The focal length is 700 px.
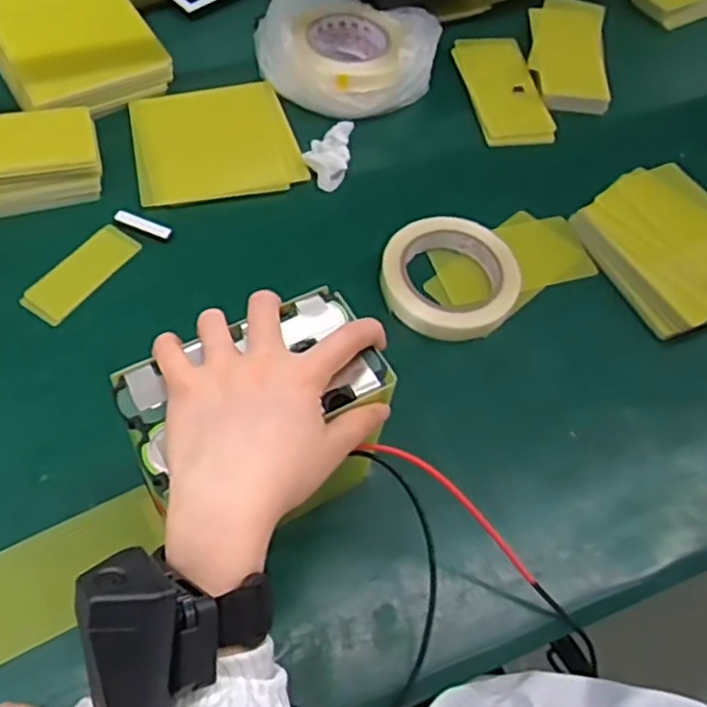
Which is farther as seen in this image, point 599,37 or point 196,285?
point 599,37

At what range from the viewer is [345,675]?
431mm

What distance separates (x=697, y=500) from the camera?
0.52 meters

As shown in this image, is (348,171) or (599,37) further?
(599,37)

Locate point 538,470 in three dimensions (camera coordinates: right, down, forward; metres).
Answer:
(0.132, 0.084, 0.523)

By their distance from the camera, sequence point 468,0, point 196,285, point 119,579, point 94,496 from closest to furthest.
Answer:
point 119,579
point 94,496
point 196,285
point 468,0

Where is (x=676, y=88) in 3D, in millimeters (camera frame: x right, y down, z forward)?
(432, -358, 972)

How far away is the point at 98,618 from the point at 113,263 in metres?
0.39

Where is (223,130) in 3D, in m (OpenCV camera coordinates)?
(-0.121, -0.209, 0.642)

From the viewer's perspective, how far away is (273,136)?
0.65 meters

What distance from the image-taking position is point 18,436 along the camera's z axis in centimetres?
49.2

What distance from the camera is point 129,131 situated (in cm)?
64.5

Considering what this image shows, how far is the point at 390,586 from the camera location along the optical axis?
0.48 m

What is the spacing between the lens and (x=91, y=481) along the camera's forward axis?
481mm

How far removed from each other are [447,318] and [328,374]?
0.22 meters

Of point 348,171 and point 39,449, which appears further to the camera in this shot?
point 348,171

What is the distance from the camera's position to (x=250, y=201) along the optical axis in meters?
0.62

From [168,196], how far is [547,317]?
34.1cm

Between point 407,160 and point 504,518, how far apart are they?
354 millimetres

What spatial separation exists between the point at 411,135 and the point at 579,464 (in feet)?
1.18

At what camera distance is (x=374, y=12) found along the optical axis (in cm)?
70.6

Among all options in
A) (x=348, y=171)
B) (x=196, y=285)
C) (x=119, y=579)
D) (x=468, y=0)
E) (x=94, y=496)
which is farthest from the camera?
(x=468, y=0)

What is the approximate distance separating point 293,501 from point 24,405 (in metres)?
0.29
